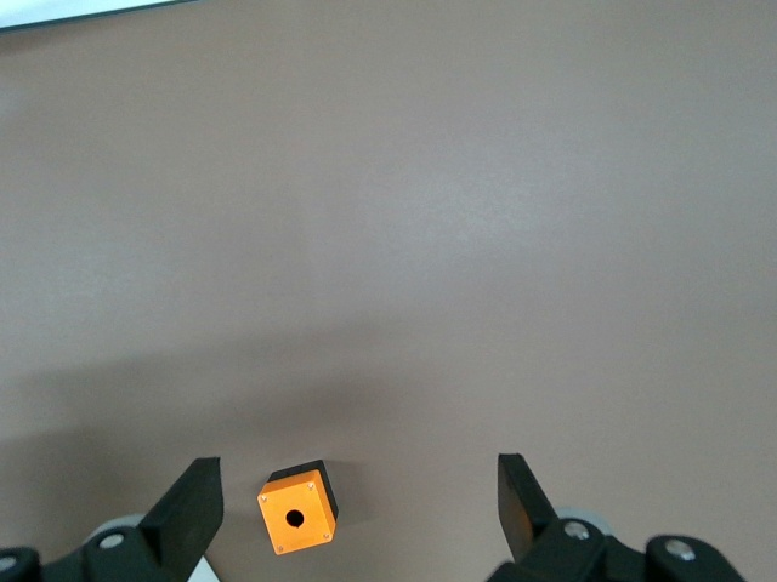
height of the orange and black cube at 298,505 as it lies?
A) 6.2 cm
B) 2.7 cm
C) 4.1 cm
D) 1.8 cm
A
